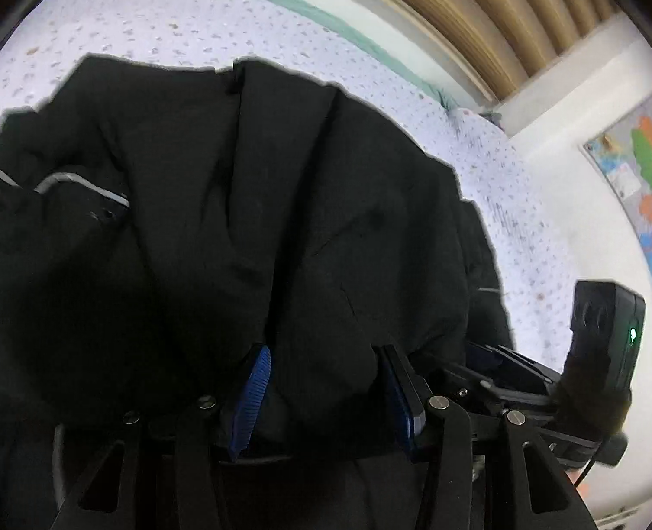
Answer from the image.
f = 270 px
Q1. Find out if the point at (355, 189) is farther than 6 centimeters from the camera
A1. yes

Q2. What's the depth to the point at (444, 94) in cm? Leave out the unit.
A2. 75.3

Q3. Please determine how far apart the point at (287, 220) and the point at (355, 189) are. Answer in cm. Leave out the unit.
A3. 4.3

